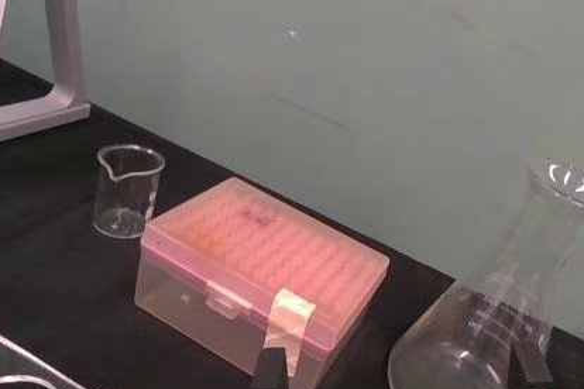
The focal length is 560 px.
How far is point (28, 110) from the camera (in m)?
0.42
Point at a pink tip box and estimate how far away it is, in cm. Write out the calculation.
Position in the image: (234, 245)
Edge pixels: (152, 220), (348, 333)
Apparent span = √((348 - 152)² + (333 - 220)²) = 226 px
Real span ≈ 11.7 cm
Distance = focal length · real span / apparent span = 560 · 11.7 / 226 = 29.0 cm
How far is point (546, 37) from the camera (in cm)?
59.4
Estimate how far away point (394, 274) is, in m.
0.41
